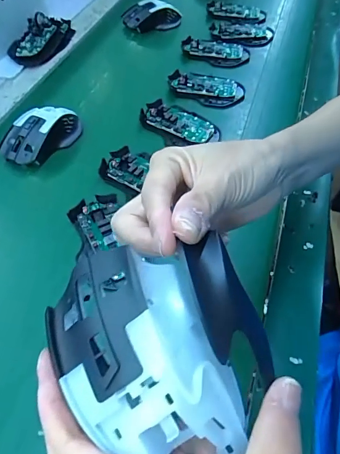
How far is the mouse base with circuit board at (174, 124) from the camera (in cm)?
51.2
